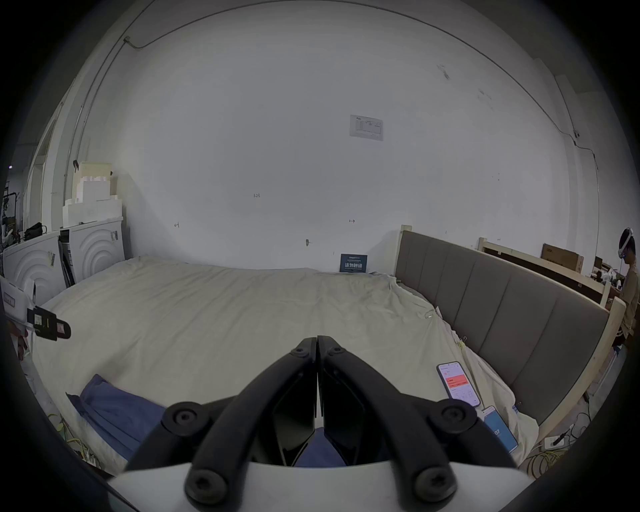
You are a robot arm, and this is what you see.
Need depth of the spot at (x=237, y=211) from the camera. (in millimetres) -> Approx. 1121 mm.
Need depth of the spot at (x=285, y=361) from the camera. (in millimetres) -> Approx. 77 mm.
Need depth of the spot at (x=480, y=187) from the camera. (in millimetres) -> Approx. 1114 mm.
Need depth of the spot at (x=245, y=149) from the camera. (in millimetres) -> Approx. 1026 mm.
